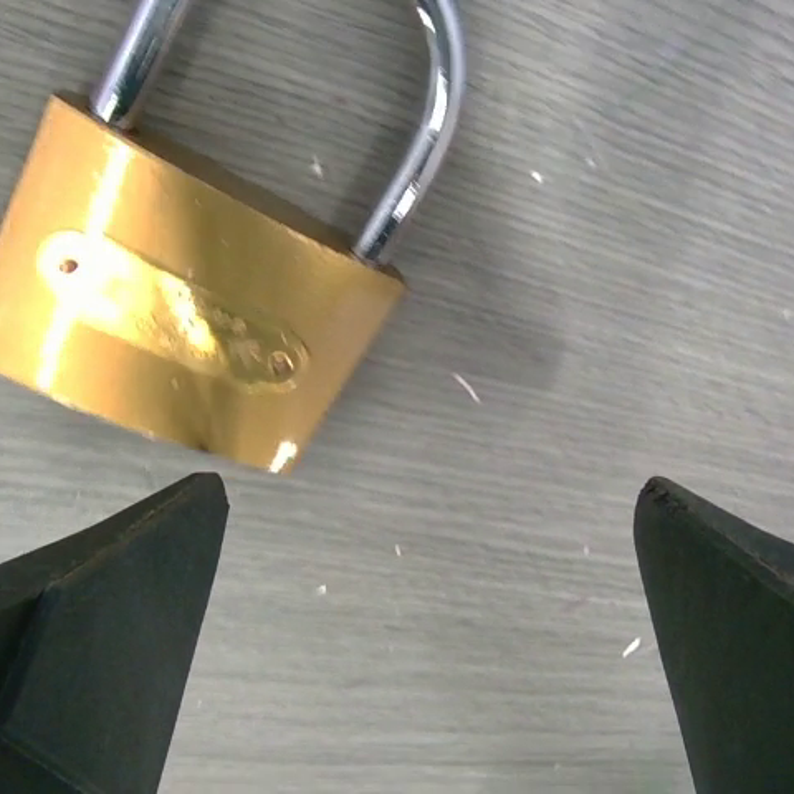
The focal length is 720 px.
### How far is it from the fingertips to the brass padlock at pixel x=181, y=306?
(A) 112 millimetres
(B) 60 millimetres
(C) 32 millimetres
B

